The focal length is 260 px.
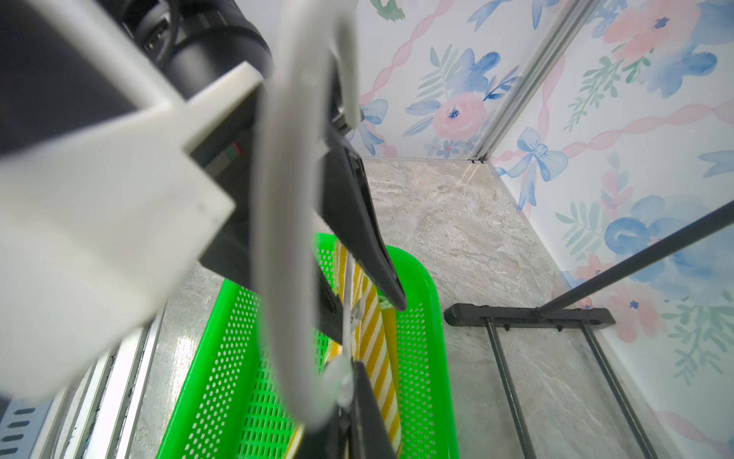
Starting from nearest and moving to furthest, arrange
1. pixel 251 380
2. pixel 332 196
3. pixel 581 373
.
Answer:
pixel 332 196 < pixel 251 380 < pixel 581 373

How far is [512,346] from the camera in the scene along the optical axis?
41.9 centimetres

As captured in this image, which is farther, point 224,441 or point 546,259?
point 546,259

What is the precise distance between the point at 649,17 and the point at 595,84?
9.6cm

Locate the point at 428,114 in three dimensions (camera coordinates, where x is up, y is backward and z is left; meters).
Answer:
(0.269, -0.641, -0.194)

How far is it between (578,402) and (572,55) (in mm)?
599

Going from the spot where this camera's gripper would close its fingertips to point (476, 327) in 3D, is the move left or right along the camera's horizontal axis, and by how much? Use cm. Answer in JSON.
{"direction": "right", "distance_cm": 20.7}

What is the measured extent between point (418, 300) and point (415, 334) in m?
0.04

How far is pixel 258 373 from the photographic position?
332 mm

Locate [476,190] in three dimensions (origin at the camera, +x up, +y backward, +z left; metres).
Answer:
(0.091, -0.629, -0.308)

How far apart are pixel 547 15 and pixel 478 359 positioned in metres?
0.62

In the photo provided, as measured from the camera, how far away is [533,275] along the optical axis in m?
0.51

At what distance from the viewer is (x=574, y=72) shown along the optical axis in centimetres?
51.9

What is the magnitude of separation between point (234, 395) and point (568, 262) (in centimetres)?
64.8

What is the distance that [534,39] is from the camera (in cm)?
53.8

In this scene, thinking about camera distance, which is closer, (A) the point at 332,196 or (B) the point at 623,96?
(A) the point at 332,196

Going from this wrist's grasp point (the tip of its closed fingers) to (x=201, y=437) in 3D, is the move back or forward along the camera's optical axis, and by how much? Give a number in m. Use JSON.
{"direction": "forward", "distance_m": 0.148}

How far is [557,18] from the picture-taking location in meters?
0.51

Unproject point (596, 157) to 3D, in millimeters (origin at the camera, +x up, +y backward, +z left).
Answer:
(128, -489, -468)

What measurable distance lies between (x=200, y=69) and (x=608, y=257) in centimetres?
66.0

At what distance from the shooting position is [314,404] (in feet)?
0.23

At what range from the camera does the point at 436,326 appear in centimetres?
31.0

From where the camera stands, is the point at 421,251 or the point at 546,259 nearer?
the point at 421,251

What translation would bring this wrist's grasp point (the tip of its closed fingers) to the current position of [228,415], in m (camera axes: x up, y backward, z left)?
(-0.143, -0.192, 0.137)

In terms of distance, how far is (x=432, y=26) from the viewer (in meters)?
0.49

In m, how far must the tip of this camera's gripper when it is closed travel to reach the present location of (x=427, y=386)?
0.24

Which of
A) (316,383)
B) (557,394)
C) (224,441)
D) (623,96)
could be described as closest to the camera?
(316,383)
